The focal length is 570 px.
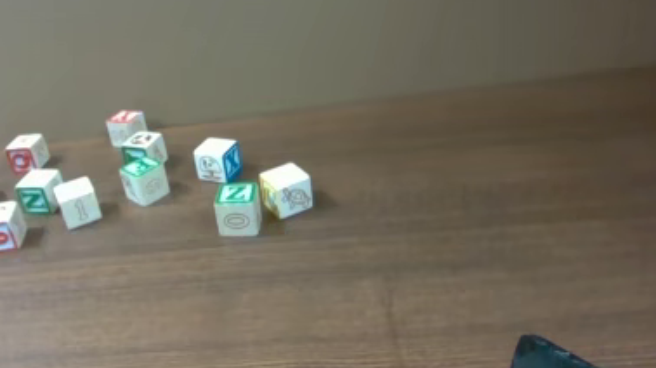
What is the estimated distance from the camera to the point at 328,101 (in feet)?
2.072

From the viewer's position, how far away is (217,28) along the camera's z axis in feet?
1.875

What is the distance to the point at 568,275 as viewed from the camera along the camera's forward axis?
1.246ft

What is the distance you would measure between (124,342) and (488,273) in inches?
9.29

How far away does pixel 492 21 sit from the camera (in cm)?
61.0

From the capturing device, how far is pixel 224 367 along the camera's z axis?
32.4 cm

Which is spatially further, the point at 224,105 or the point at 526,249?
the point at 224,105

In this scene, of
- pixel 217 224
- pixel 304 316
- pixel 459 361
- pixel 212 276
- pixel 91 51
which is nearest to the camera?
pixel 459 361

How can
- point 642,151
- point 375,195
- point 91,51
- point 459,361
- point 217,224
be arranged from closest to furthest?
1. point 459,361
2. point 217,224
3. point 375,195
4. point 642,151
5. point 91,51

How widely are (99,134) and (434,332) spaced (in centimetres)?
44.3

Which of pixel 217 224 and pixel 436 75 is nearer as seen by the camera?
pixel 217 224

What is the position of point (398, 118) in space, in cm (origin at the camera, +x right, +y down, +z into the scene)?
(6.9, -6.7, 58.9)

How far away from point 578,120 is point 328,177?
24.4 centimetres

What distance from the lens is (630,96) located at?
597 millimetres

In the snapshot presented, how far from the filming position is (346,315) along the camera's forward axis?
0.357 meters

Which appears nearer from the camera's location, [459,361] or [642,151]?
[459,361]

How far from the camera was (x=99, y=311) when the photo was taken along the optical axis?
367mm

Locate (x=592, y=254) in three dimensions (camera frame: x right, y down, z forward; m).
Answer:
(0.168, 0.045, 0.397)

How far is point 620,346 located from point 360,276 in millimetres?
147

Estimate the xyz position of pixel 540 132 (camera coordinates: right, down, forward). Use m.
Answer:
(0.189, -0.047, 0.542)

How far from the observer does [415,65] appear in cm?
62.3

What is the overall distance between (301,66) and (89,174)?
25.0 cm

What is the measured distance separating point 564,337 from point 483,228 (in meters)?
0.106
